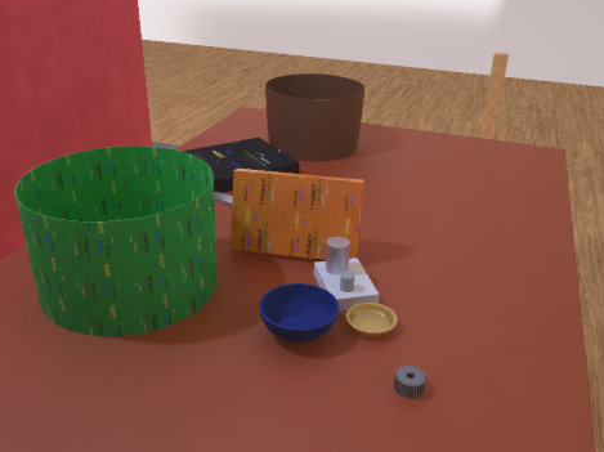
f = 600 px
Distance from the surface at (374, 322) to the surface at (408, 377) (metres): 0.100 meters
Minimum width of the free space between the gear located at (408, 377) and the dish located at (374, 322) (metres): 0.060 meters
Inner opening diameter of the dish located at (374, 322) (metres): 0.050 meters
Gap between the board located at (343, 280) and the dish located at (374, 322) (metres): 0.005 meters
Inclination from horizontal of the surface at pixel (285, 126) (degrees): 86°
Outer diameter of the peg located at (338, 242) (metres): 0.029 meters
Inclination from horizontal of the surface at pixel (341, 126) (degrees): 87°
